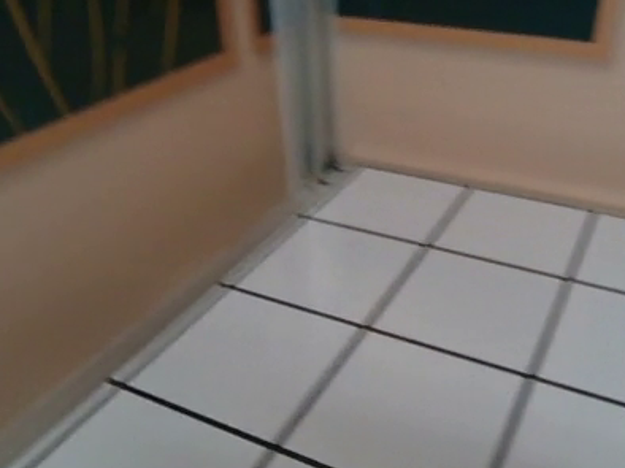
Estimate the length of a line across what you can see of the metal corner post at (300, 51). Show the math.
Real span ≈ 5.0 cm
Edges: (276, 54), (332, 48)
Span in the image = √((332 - 276)² + (54 - 48)²) = 56 px
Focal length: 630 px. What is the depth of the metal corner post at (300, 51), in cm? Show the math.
Depth = focal length × real span / span in the image = 630 × 5.0 / 56 = 56.2 cm
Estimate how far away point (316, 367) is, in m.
0.349
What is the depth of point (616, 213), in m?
0.499
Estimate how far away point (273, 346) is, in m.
0.364
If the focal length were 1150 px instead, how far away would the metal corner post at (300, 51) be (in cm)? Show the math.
Depth = focal length × real span / span in the image = 1150 × 5.0 / 56 = 102.7 cm
